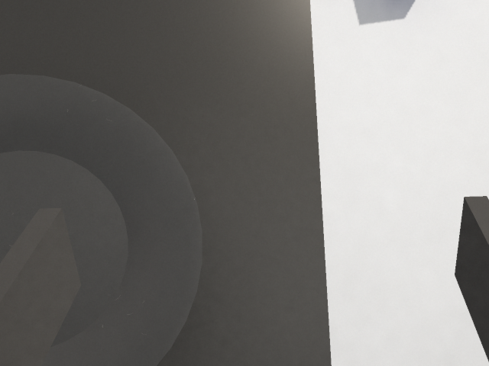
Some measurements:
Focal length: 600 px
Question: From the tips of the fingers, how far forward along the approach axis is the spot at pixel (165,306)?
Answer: 17.3 cm

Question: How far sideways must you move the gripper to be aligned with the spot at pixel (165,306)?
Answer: 7.3 cm left

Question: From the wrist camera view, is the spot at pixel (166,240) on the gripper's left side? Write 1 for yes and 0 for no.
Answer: 1

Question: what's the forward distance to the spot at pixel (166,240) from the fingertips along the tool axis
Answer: 19.9 cm

